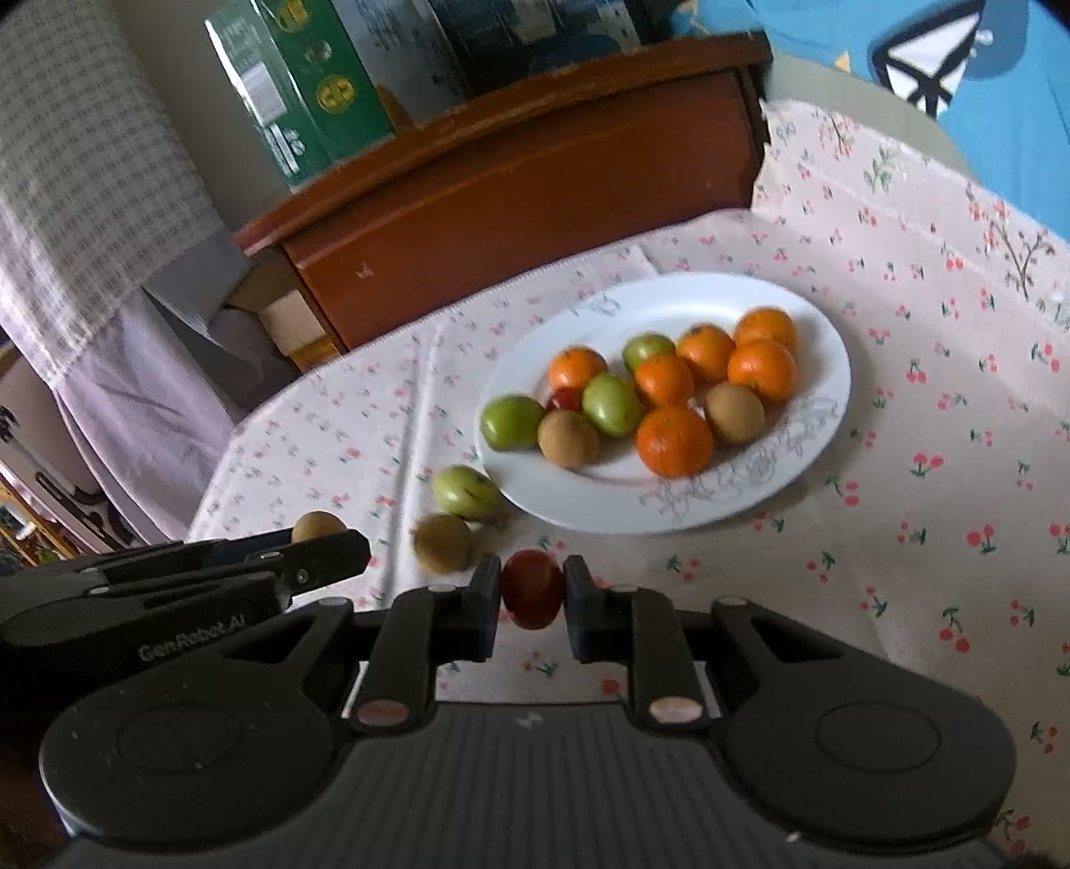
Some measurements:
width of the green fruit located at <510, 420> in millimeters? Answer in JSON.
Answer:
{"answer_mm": 29}
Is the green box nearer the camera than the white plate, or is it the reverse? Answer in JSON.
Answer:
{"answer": "white plate"}
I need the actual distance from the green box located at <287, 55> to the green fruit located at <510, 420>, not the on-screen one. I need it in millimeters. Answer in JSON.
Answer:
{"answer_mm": 352}
